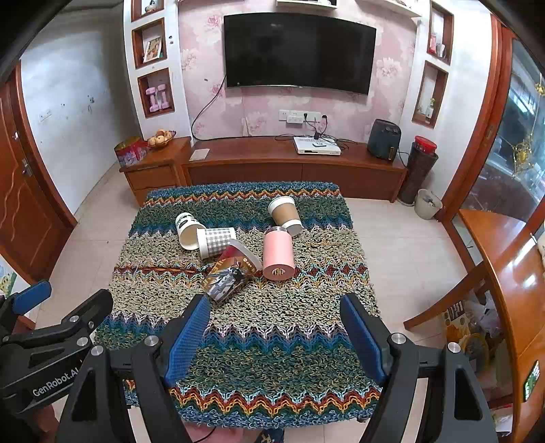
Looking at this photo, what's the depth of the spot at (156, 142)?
48 inches

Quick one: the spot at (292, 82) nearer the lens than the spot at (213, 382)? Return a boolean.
False

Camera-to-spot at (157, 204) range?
24 inches

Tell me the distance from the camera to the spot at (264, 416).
11 inches

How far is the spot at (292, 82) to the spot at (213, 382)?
66 inches

